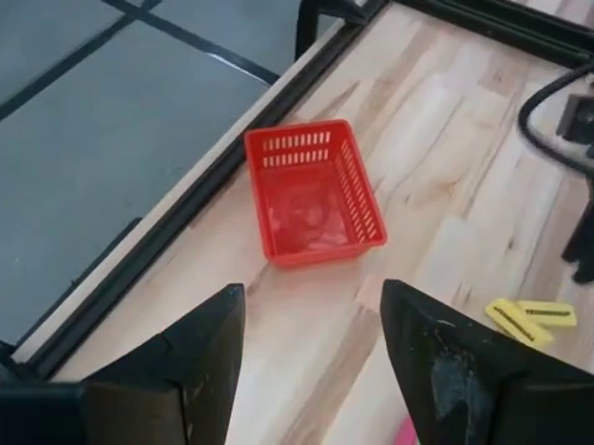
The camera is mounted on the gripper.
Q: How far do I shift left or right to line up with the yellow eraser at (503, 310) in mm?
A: right by 207
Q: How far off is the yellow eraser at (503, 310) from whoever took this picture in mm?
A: 391
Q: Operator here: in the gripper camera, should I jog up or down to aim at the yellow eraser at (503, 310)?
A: down
